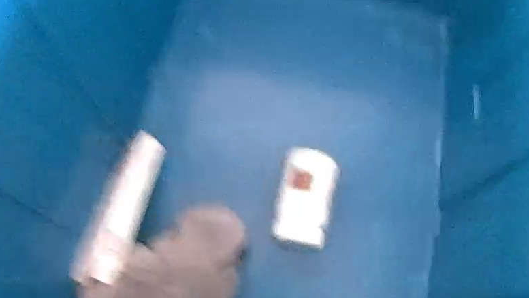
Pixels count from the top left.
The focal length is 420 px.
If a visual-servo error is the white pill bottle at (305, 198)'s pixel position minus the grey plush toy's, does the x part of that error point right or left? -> Right.
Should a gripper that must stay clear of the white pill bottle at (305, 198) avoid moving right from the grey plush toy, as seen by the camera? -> Yes.
